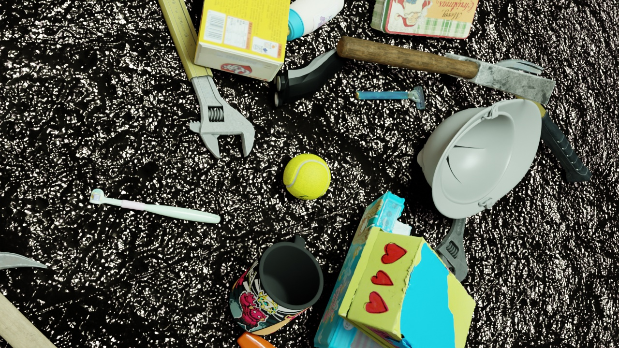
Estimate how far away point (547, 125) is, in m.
0.864
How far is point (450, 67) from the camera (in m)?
0.668
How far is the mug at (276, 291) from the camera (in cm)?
55.3
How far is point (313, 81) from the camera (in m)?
0.637
